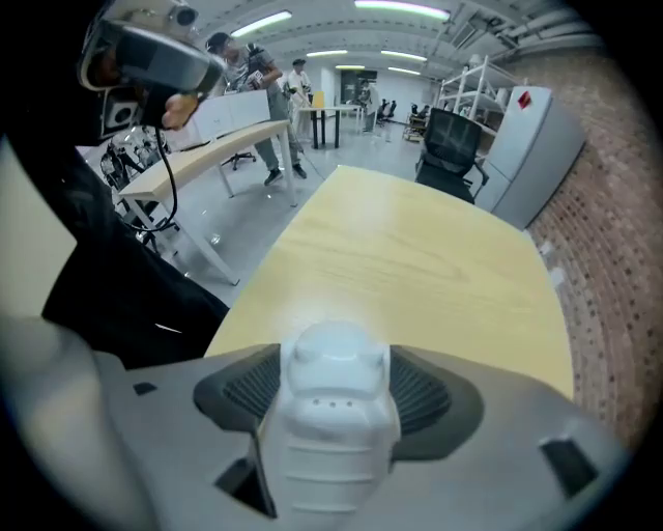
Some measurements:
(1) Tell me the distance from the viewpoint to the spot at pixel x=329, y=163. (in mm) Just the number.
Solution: 1929
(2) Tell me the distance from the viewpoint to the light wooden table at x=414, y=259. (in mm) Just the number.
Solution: 194
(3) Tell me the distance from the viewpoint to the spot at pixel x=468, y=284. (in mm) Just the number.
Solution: 173
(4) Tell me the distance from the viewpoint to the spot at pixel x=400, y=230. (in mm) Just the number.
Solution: 222
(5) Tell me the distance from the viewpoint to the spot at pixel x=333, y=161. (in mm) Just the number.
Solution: 1984
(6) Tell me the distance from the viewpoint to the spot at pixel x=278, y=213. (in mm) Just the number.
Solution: 1290
